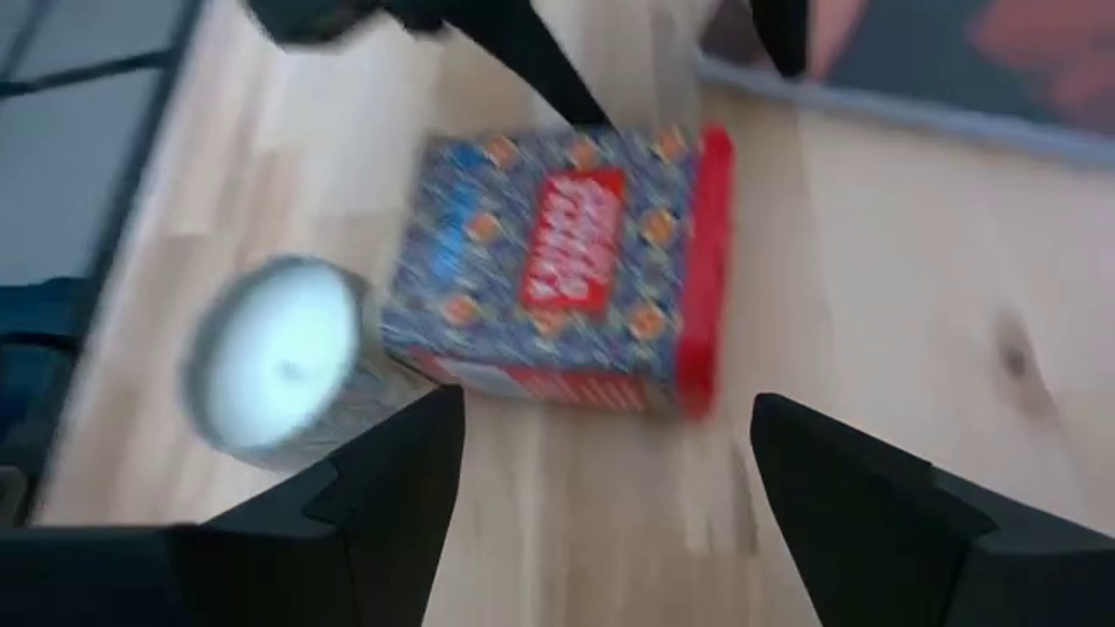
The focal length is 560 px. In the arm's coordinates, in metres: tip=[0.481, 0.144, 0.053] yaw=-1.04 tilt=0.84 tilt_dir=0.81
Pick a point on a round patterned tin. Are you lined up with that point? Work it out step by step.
Round patterned tin: pixel (279, 356)
Where the gripper would land if lowered vertically: (654, 460)
Gap right in the image ≈ -0.100 m
Gap up in the image ≈ 0.029 m
Image right, in the arm's axes = (cos(yaw), sin(yaw)) = (cos(-1.04), sin(-1.04)) = (0.506, -0.862)
Image up, in the arm's axes = (-sin(yaw), cos(yaw)) = (0.862, 0.506)
Move = gap right × image right + gap up × image up = -0.100 × (0.506, -0.862) + 0.029 × (0.862, 0.506) = (-0.026, 0.101) m
Target = tip + move = (0.481, 0.144) + (-0.026, 0.101) = (0.455, 0.245) m
Length of the move = √((-0.026)² + 0.101²) = 0.104 m
Lined up (within 0.02 m)? 0.104 ≥ 0.02, so no
